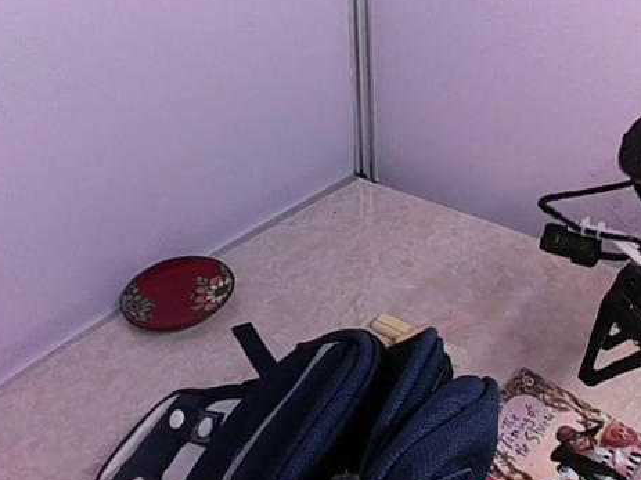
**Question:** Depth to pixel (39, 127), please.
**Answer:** 50.7 centimeters.

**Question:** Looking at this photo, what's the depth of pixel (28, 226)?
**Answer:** 52.9 centimeters.

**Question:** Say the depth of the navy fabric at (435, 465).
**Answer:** 8.5 centimeters.

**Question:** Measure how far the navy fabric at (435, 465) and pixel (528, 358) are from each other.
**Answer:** 47.8 centimeters.

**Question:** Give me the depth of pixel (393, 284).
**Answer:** 64.2 centimeters.

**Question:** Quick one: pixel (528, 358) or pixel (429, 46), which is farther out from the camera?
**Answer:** Pixel (429, 46).

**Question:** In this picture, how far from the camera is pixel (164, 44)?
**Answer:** 59.2 centimeters.

